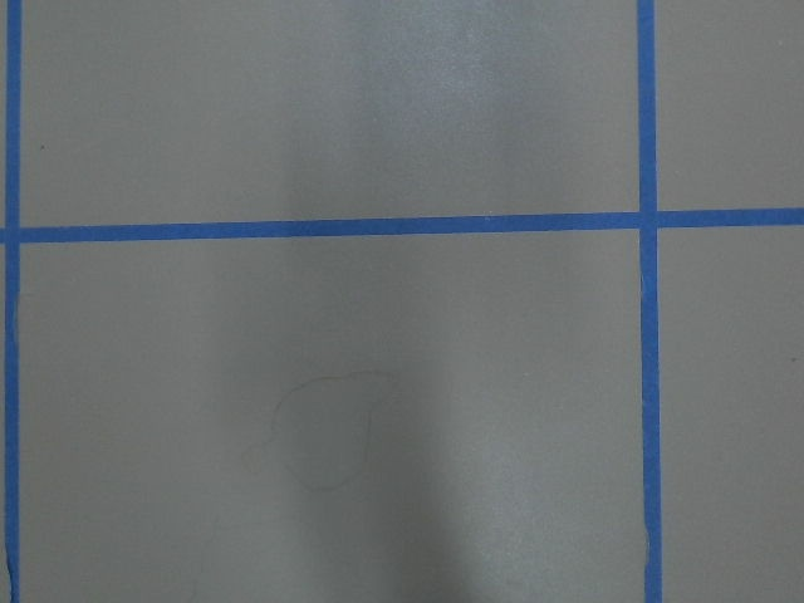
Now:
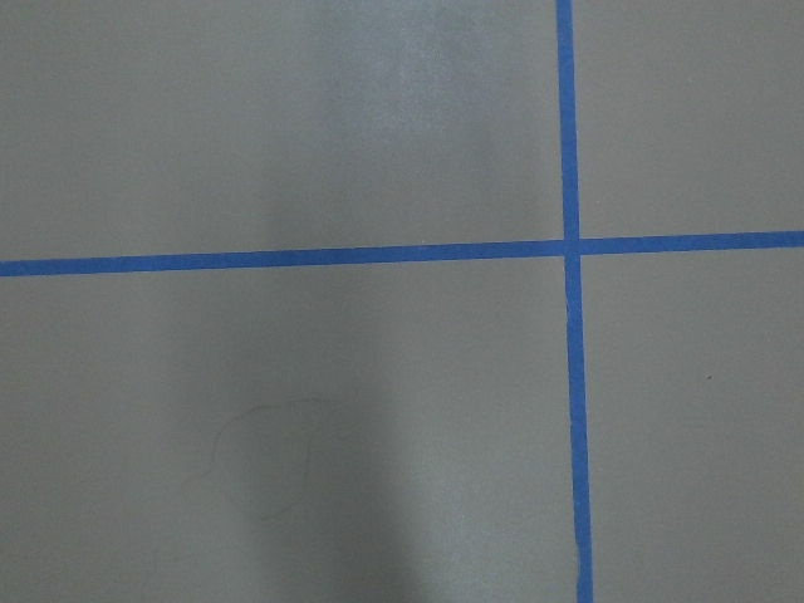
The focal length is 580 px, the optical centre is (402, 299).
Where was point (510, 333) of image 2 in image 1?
[580, 308]
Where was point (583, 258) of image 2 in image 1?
[660, 231]
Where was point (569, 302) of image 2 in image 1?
[644, 276]
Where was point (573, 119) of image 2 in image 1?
[652, 84]
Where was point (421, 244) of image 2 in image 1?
[488, 214]
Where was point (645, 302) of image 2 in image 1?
[725, 278]
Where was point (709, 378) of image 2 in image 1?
[792, 360]
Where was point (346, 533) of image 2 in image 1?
[406, 508]
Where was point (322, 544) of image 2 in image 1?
[381, 518]
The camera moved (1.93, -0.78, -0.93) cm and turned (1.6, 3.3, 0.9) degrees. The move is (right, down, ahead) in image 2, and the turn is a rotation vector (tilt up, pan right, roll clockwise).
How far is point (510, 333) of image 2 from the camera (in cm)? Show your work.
In image 1: (580, 308)
Lens distortion: small
Corrected for the turn = (580, 308) rotated by (-1.6, -3.3, -0.9) degrees = (544, 321)
Disparity in x = 544 - 510 = 34 px
Pixels from centre = 544 - 402 = 142 px
Depth = (focal length × move right - pixels from centre × move ahead) / disparity = (580 × 1.93 - 142 × (-0.93)) / 34 = (1119.4 - (-132.06)) / 34 = 1251.46 / 34 = 36.8 cm
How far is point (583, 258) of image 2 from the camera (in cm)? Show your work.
In image 1: (660, 231)
Lens distortion: small
Corrected for the turn = (660, 231) rotated by (-1.6, -3.3, -0.9) degrees = (619, 245)
Disparity in x = 619 - 583 = 36 px
Pixels from centre = 619 - 402 = 217 px
Depth = (focal length × move right - pixels from centre × move ahead) / disparity = (580 × 1.93 - 217 × (-0.93)) / 36 = (1119.4 - (-201.81)) / 36 = 1321.21 / 36 = 36.7 cm
